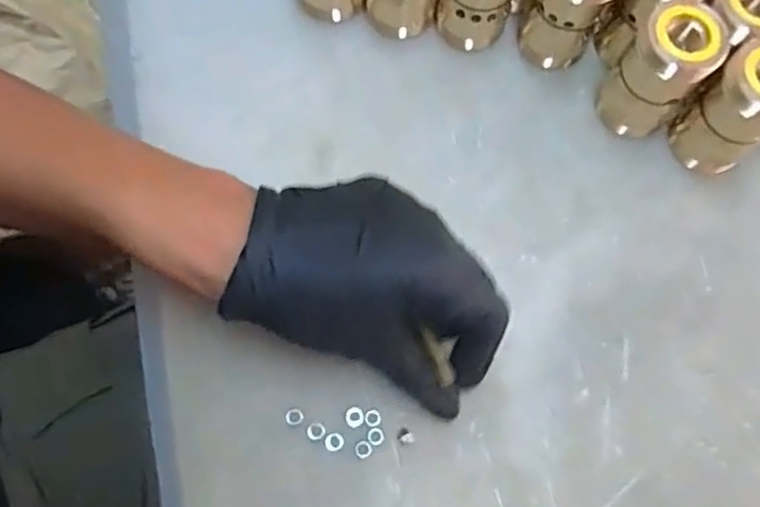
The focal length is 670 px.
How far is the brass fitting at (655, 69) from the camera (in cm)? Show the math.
Edges: (712, 8), (606, 127)
True span: about 8.4 cm
Apparent span = sqrt((712 - 606)^2 + (127 - 8)^2) = 159 px
Depth = focal length * true span / apparent span = 670 * 8.4 / 159 = 35.4 cm
